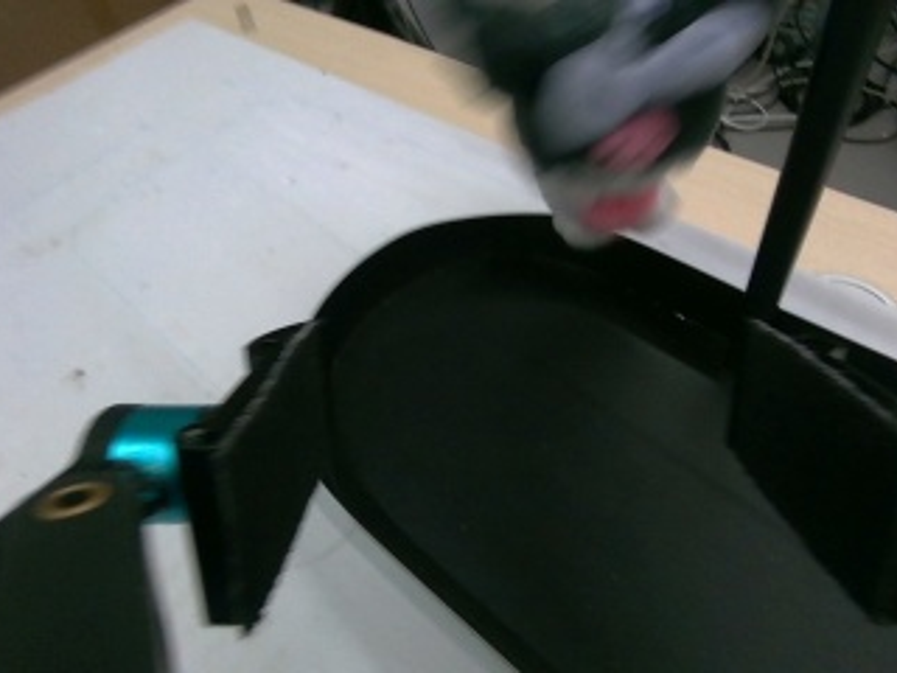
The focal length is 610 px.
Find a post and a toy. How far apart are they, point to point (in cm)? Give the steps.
Post: pixel (805, 155), depth ≈ 15.5 cm
Toy: pixel (618, 85), depth ≈ 15.7 cm
Gap in the image plane ≈ 5.1 cm
Depth gap = 15.7 - 15.5 = 0.2 cm
Straight-line distance = √(gap in the image plane² + depth gap²) = √(5.1² + 0.2²) = 5.1 cm
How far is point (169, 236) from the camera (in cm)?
35.1
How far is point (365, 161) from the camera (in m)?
0.369
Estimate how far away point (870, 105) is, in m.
1.345
